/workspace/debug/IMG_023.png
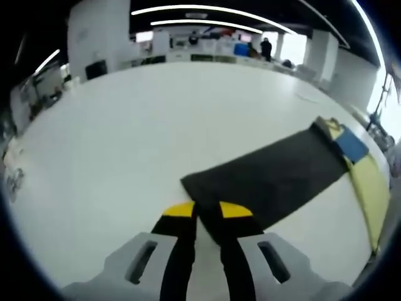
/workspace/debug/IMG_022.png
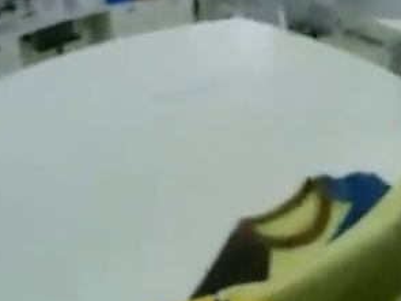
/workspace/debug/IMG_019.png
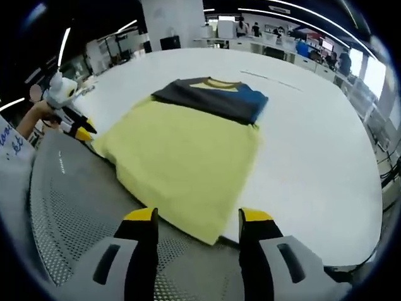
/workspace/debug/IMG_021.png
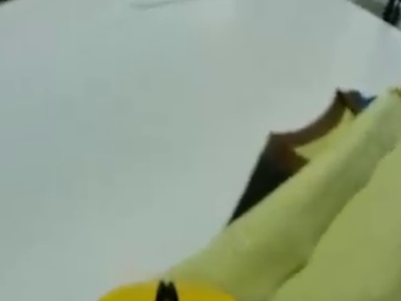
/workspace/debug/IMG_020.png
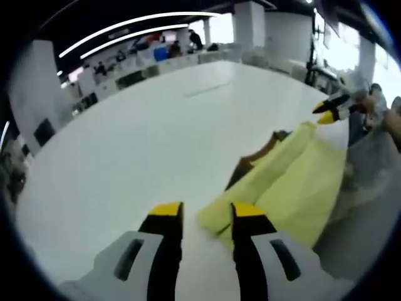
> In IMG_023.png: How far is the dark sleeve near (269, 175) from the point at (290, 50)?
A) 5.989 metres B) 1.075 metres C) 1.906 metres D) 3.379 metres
A
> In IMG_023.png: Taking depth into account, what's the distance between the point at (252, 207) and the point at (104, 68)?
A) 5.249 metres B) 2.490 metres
B
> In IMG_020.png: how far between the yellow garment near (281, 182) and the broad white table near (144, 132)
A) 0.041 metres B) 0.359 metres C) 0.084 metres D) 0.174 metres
B
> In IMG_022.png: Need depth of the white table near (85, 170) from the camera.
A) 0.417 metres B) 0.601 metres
A
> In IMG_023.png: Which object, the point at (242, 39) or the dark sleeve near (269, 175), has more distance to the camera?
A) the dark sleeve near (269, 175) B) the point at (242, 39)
B
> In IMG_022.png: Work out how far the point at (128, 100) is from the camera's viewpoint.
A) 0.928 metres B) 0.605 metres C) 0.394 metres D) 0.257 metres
B
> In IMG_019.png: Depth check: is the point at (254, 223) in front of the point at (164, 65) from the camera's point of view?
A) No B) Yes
B
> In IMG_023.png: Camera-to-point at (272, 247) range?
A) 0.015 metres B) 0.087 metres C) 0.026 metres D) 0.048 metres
D
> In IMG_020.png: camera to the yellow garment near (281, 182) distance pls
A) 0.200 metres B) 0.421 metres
A
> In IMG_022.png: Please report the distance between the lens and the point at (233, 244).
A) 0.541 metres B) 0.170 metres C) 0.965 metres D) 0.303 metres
D
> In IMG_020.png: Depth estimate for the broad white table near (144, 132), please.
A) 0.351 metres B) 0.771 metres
A
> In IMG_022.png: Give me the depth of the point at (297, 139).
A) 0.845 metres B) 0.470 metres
B
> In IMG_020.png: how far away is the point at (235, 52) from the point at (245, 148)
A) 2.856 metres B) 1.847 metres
A
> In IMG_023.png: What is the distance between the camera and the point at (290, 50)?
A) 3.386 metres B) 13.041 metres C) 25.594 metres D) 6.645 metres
A
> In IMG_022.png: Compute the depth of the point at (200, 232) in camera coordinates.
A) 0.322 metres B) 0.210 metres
A
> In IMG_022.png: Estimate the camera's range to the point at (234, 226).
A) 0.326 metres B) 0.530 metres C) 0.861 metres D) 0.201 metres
A
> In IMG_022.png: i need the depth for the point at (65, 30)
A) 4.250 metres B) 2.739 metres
B
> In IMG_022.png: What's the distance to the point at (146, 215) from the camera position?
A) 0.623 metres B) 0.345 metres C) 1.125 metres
B
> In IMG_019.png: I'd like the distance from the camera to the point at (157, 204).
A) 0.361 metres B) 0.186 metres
B
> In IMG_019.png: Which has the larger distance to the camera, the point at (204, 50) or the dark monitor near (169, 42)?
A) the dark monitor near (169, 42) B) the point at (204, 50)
A
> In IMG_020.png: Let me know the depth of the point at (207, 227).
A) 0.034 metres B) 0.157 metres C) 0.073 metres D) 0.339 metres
B
